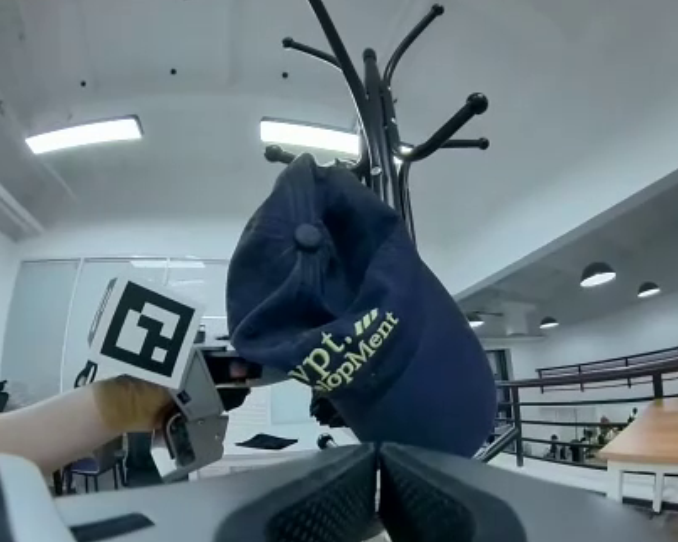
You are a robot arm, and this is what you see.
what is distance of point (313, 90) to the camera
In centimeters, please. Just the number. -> 243.0
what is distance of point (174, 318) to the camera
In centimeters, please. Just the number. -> 16.7
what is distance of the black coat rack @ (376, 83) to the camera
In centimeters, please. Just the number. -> 38.1
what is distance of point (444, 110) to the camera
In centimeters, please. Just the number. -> 241.9
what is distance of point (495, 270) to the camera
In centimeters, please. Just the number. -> 256.3
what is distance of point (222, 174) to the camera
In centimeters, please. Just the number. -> 307.1
